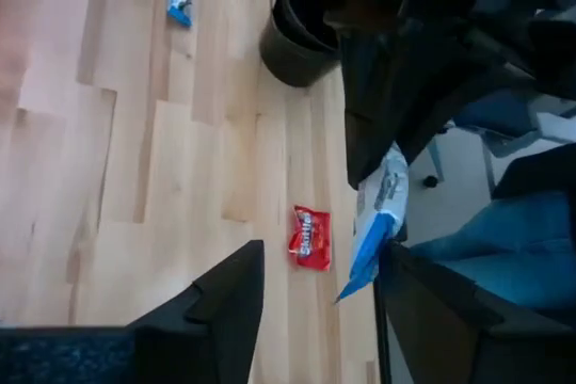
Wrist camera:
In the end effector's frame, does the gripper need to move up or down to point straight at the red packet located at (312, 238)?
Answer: down
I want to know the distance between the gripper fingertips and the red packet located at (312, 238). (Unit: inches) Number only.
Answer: 13.9
